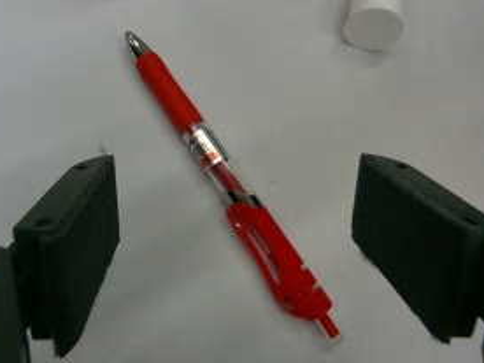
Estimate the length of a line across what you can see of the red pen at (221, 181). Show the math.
Real size ≈ 14.6 cm
Opposite edges: (126, 43), (326, 333)
Size in pixels = √((326 − 126)² + (333 − 43)²) = 352 px
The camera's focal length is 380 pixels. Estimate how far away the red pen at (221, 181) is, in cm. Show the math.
Depth = focal length × real size ÷ size in pixels = 380 × 14.6 ÷ 352 = 15.8 cm
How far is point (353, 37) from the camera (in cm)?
19.2
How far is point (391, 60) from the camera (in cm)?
19.6
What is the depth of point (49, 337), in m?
0.07
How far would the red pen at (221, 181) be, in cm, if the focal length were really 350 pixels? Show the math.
Depth = focal length × real size ÷ size in pixels = 350 × 14.6 ÷ 352 = 14.5 cm
